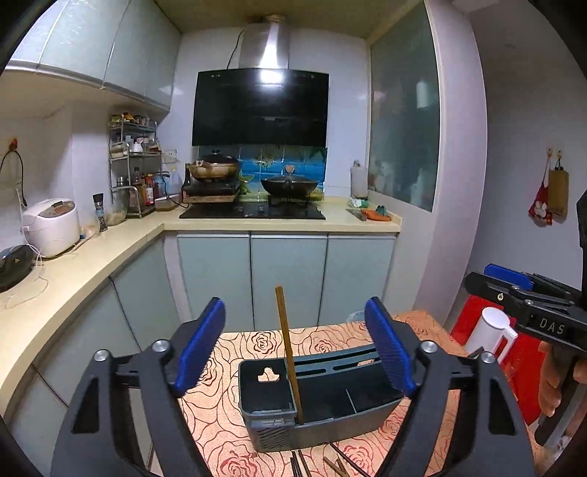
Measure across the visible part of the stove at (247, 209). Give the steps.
Actual size ≈ 75.0 cm
Opposite edges: (187, 209), (318, 210)
Size in pixels = √((318 - 187)² + (210 - 209)²) = 131 px
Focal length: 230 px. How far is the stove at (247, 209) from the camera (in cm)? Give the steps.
Depth = focal length × actual size / size in pixels = 230 × 75.0 / 131 = 131.7 cm
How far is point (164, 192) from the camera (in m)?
1.25
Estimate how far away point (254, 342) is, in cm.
46.8
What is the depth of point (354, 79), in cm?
125.7
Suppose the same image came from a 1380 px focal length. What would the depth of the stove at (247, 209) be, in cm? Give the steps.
Depth = focal length × actual size / size in pixels = 1380 × 75.0 / 131 = 790.1 cm
